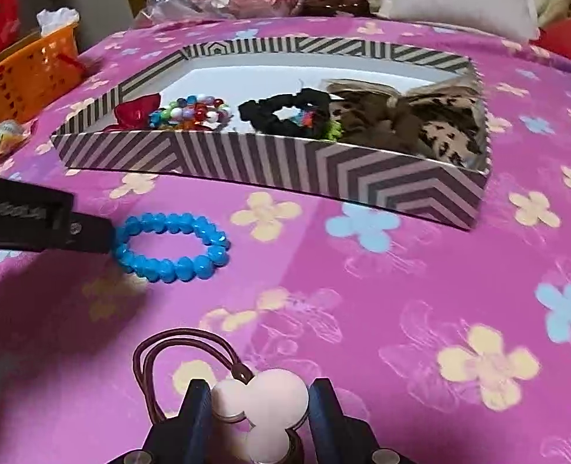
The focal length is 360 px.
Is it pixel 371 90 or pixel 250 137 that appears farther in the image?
pixel 371 90

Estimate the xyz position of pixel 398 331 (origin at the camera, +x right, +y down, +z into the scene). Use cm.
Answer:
(4.7, 3.9, 14.0)

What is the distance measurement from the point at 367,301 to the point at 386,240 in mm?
39

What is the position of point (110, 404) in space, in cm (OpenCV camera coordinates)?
(-7.3, 7.0, 12.6)

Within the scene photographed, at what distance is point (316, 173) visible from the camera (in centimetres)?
19.5

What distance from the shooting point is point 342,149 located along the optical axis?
176 millimetres

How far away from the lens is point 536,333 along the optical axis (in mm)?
131

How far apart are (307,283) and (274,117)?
116mm

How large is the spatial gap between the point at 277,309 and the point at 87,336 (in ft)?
0.31

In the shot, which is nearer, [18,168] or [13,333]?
[13,333]

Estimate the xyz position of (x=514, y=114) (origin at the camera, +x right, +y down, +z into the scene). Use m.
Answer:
(0.222, -0.124, 0.291)

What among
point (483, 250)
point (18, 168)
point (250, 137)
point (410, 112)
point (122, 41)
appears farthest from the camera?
point (122, 41)

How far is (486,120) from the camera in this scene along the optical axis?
0.621ft

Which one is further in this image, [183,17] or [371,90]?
[183,17]

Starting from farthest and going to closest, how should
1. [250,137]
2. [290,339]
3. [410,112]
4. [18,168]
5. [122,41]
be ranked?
[122,41] > [18,168] > [410,112] > [250,137] > [290,339]

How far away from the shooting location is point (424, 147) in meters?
0.22

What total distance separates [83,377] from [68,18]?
0.65 meters

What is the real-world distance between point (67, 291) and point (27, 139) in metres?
0.35

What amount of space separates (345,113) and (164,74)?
0.846 feet

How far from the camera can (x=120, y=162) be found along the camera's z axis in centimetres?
25.4

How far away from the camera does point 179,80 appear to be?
0.41 metres

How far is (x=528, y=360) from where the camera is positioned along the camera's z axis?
122 millimetres

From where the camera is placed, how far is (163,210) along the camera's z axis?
0.714ft
